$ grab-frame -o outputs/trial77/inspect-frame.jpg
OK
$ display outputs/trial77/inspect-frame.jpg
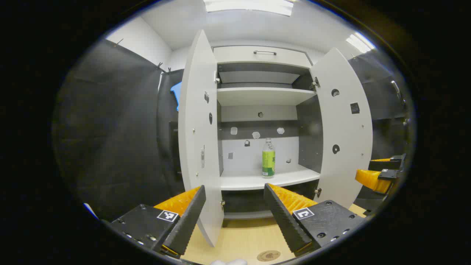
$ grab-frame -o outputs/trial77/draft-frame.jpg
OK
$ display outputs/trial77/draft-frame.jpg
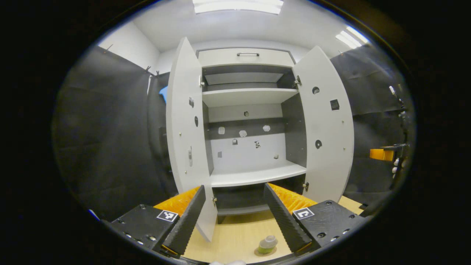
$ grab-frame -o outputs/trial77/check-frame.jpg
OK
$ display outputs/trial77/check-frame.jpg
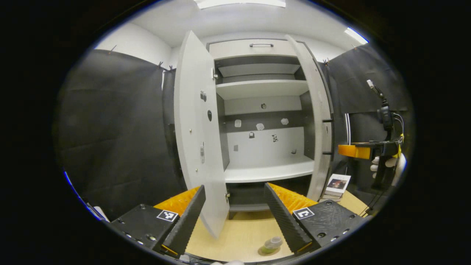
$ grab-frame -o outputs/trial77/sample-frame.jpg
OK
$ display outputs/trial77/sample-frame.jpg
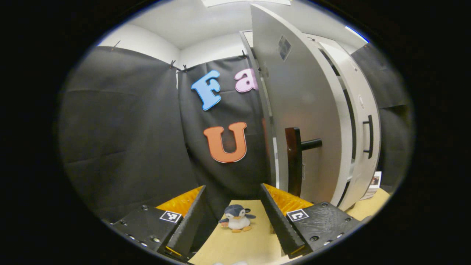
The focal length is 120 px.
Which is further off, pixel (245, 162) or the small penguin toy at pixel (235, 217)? Pixel (245, 162).
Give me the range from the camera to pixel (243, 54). 31.7 inches.
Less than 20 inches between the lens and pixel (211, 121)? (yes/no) No.
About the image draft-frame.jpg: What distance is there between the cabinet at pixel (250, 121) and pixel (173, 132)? 22.1 inches.
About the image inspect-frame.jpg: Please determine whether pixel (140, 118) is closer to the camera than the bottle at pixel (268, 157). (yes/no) No.
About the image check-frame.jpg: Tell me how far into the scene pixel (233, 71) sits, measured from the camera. 22.6 inches.
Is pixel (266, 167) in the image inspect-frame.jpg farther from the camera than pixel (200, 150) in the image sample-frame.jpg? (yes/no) No.
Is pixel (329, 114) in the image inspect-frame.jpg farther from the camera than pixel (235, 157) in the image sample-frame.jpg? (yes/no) No.
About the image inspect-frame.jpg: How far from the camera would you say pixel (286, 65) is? 16.8 inches.
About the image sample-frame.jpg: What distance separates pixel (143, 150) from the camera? 20.6 inches.
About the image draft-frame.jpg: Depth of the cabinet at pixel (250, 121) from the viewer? 28.0 inches.
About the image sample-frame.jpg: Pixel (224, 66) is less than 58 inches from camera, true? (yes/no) Yes.
